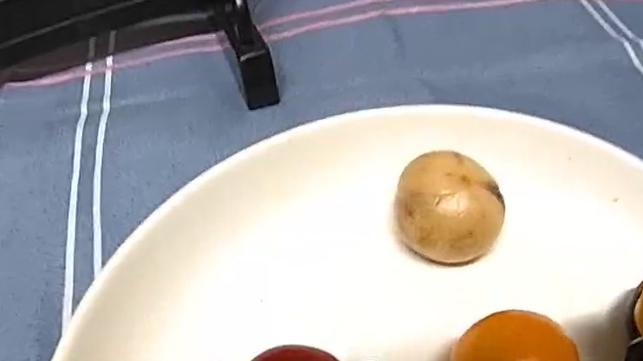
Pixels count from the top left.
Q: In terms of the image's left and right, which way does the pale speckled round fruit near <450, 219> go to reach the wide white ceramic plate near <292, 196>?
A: Left
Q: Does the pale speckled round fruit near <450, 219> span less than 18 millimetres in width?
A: No
